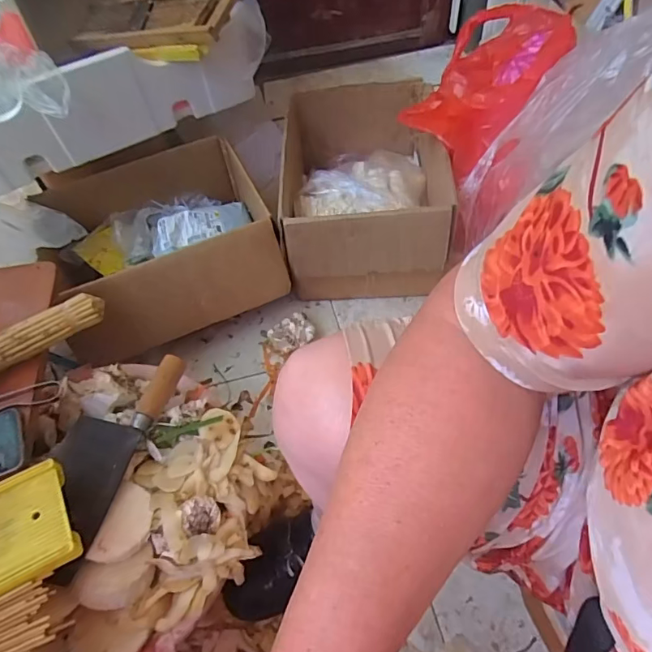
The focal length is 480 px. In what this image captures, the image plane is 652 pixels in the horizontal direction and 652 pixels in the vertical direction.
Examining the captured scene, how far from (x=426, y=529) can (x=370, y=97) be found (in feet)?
3.23

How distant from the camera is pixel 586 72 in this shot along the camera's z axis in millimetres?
711

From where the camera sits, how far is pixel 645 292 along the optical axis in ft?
0.54

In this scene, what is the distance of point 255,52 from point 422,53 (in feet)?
2.81

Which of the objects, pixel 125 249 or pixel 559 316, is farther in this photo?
pixel 125 249

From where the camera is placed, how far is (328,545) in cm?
20.8

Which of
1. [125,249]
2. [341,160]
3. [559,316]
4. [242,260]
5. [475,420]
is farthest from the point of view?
[341,160]

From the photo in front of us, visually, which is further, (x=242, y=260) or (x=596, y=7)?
(x=596, y=7)

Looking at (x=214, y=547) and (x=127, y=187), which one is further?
(x=127, y=187)

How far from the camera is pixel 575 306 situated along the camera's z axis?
188mm

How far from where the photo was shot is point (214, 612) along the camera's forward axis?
633mm

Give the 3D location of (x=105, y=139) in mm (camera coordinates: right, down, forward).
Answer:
(-407, -343, 880)

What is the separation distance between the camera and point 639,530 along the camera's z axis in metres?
0.18

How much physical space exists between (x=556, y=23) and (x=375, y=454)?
3.419 feet

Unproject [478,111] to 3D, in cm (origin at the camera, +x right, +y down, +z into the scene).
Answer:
(26.5, -37.2, 82.9)

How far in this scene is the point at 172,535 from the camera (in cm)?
51.5

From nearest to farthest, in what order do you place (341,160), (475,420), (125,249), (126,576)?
1. (475,420)
2. (126,576)
3. (125,249)
4. (341,160)

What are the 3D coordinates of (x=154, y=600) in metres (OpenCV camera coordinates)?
(-0.179, 0.286, 0.498)

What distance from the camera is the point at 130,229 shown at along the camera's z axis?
100.5 cm

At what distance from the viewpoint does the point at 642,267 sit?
161 mm

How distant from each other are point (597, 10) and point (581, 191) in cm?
132.9

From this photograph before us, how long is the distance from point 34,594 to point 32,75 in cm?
74.7

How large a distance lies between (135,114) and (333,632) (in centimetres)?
92.3
